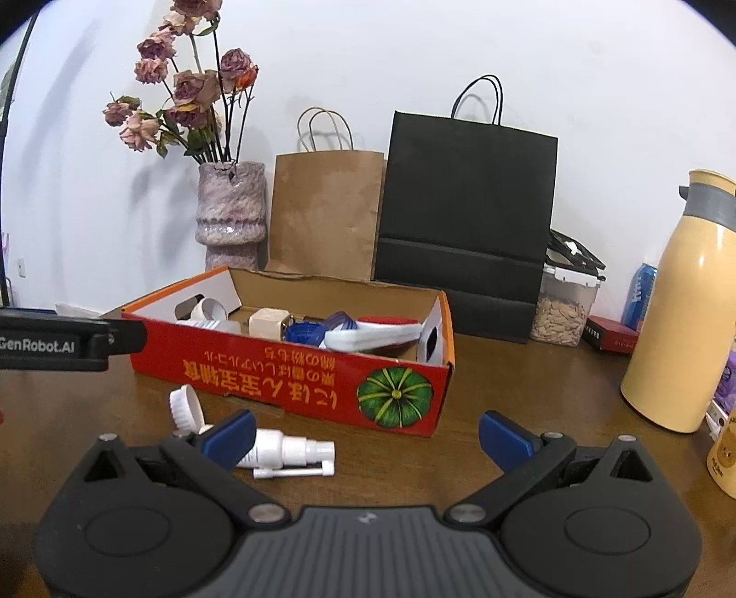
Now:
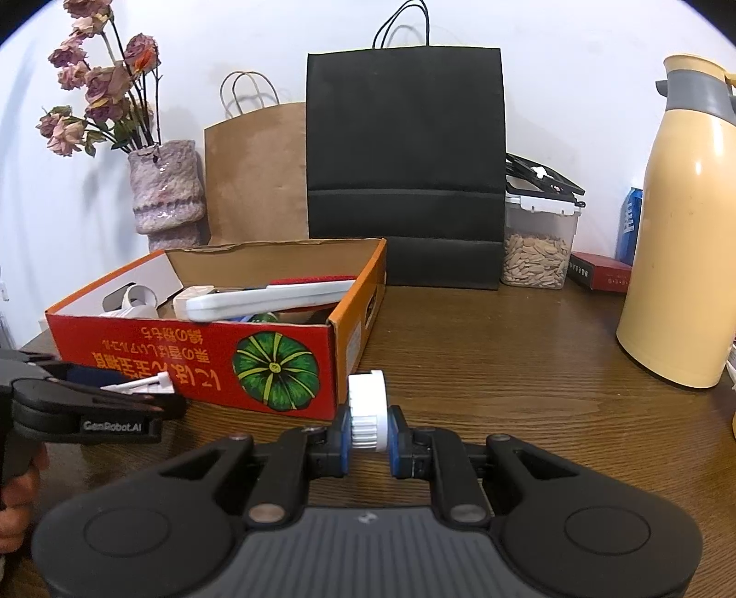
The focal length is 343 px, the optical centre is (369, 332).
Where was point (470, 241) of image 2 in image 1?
[510, 301]
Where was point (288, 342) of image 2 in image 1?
[415, 376]
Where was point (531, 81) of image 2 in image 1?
[573, 163]
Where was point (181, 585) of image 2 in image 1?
on the gripper
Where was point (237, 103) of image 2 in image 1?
[311, 137]
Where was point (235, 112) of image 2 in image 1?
[309, 145]
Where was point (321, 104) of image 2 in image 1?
[403, 161]
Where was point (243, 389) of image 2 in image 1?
[358, 409]
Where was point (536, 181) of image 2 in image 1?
[569, 255]
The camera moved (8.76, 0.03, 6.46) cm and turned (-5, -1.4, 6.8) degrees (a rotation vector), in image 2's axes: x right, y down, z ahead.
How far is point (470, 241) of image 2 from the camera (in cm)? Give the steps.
Same point in image 1: (510, 301)
Lens distortion: too large to triangulate
Depth by eye ≈ 40.4 cm
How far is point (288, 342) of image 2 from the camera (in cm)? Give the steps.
Same point in image 1: (415, 376)
Lens distortion: small
With the camera's turn undone = (415, 376) rotated by (5, 1.4, -6.8) degrees = (426, 340)
Parallax in x = 426 - 288 = 138 px
Pixels from centre = 426 - 369 = 57 px
Depth = (focal length × move right - pixels from centre × move ahead) / parallax = (343 × 8.76 - 57 × 6.46) / 138 = (3004.68 - 368.22) / 138 = 2636.46 / 138 = 19.1 cm
